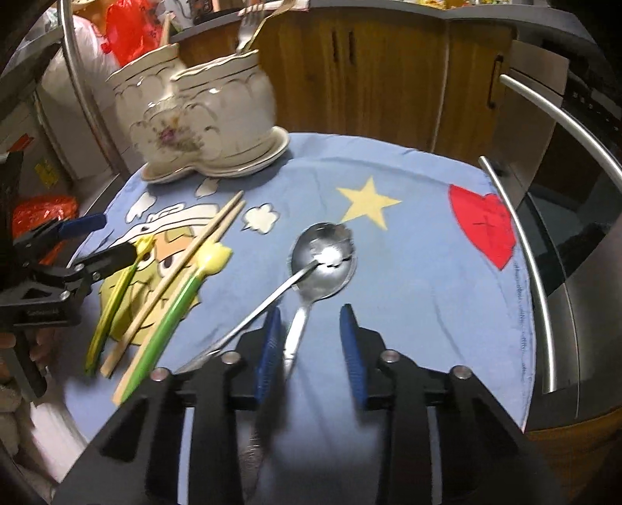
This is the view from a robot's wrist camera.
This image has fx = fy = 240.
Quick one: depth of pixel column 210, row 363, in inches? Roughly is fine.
~3 inches
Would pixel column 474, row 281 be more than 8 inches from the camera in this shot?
No
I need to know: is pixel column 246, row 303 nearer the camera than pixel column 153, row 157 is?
Yes
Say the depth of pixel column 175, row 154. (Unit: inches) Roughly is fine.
~8 inches
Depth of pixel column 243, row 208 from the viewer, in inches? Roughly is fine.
~8 inches
